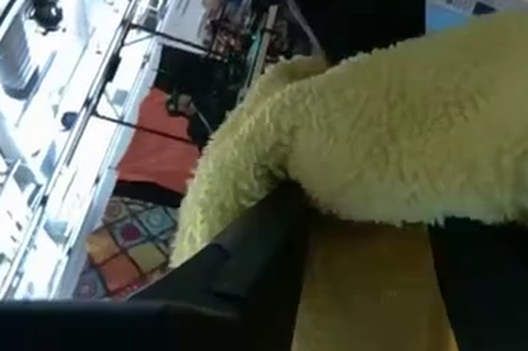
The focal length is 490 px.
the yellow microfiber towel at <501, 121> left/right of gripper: right
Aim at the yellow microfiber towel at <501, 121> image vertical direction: up
